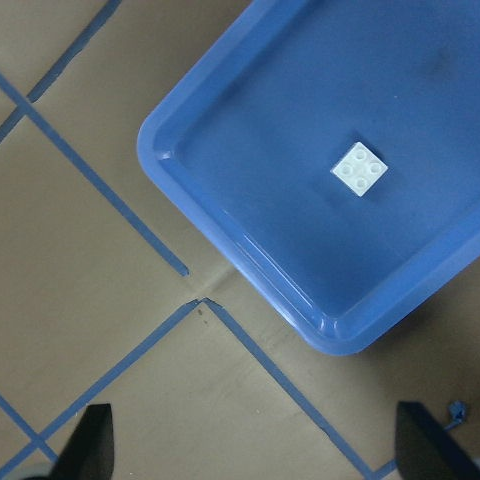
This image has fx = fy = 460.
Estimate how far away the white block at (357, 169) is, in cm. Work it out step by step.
Real size ≈ 3.1 cm
Edges: (346, 183), (373, 153)
Apparent size = √((373 - 346)² + (183 - 153)²) = 40 px
Distance = focal length × real size / apparent size = 460 × 3.1 / 40 = 35.6 cm
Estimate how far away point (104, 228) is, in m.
0.434
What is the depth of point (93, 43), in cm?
41.1
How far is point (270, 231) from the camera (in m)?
0.412
